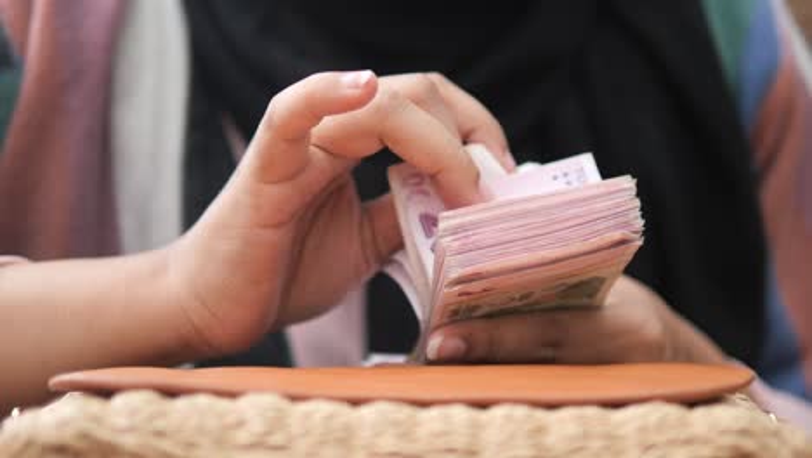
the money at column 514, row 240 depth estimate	16.9 in
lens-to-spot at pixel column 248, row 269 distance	18.9 in
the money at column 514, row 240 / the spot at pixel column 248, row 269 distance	4.4 in
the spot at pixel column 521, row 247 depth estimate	16.9 in
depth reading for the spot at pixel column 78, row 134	23.6 in
